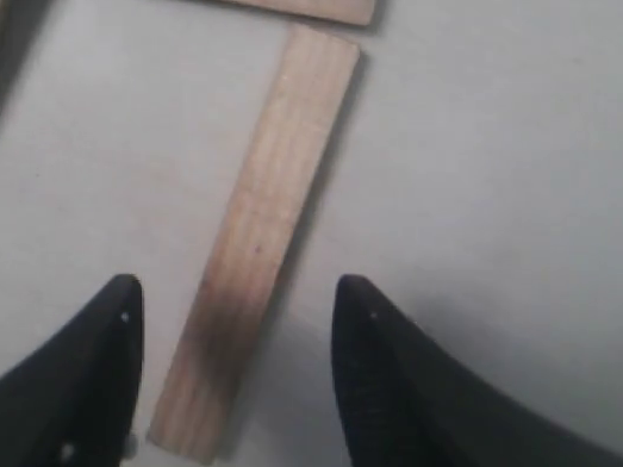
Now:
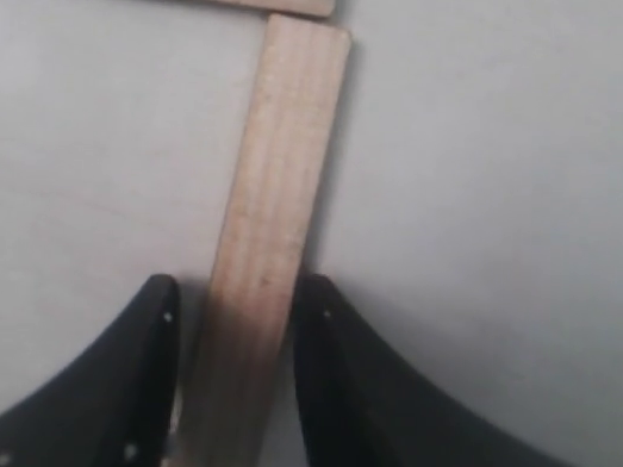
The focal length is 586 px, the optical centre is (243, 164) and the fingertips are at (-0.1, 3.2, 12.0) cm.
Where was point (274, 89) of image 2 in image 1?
[288, 88]
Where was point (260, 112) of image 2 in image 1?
[273, 106]
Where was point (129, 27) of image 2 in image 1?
[193, 29]
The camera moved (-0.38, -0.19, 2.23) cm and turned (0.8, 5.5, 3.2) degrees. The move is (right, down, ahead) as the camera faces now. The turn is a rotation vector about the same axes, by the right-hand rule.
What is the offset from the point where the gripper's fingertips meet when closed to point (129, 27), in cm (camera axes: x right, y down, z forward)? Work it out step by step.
Match in image 1: (193, 29)
Lens distortion: small
Corrected for the turn = (193, 29) rotated by (-0.8, -5.5, -3.2) degrees = (129, 40)
Disparity in y = 40 − 27 = 13 px
Pixels from centre = 40 − 164 = -124 px
Depth = (focal length × move down − pixels from centre × move ahead) / disparity = (586 × (-0.19) − (-124) × 2.23) / 13 = (-111.34 − (-276.52)) / 13 = 165.18 / 13 = 12.7 cm
Right of the camera = (x − centre x) × depth / focal length = (129 − 243) × 12.7 / 586 = -2.5 cm
Down from the camera = (y − centre y) × depth / focal length = (27 − 164) × 12.7 / 586 = -3.0 cm
From the fingertips = (right, down, depth) − fingertips = (-2.5, -3.0, 12.7) − (-0.1, 3.2, 12.0) = (-2.4, -6.2, 0.7) cm
Would the fingertips close on that exact spot? no
